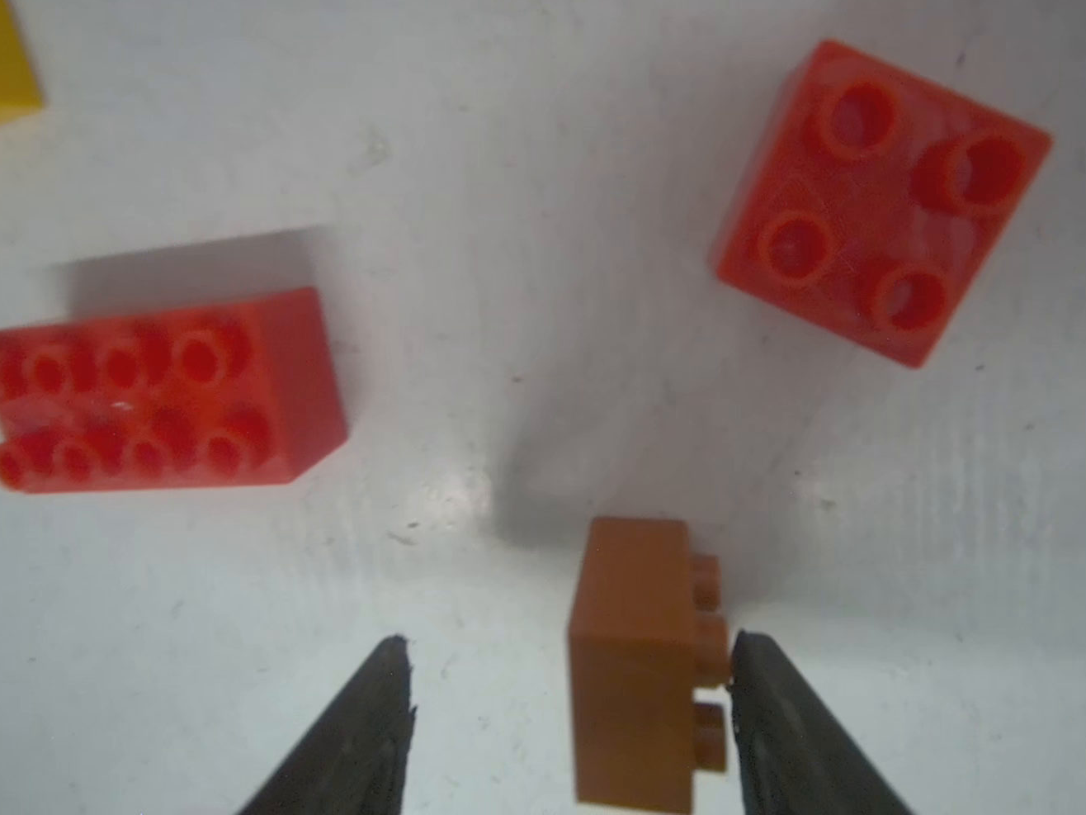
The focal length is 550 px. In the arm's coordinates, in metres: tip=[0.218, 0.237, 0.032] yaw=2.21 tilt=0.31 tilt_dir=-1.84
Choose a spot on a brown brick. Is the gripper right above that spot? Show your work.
Brown brick: pixel (633, 669)
Where the gripper would land: (559, 656)
Offset right in the image ≈ 0.012 m
Offset up in the image ≈ 0.008 m (measured in the arm's xy plane; from this camera angle, the point appears below the landing spot)
Image right, in the arm's axes = (cos(yaw), sin(yaw)) = (cos(2.21), sin(2.21)) = (-0.597, 0.803)
Image up, in the arm's axes = (-sin(yaw), cos(yaw)) = (-0.803, -0.597)
Move = offset right × image right + offset up × image up = 0.012 × (-0.597, 0.803) + 0.008 × (-0.803, -0.597) = (-0.014, 0.005) m
Target = tip + move = (0.218, 0.237) + (-0.014, 0.005) = (0.204, 0.242) m
Length of the move = √((-0.014)² + 0.005²) = 0.015 m
Lined up (within 0.02 m)? 0.015 < 0.02, so yes
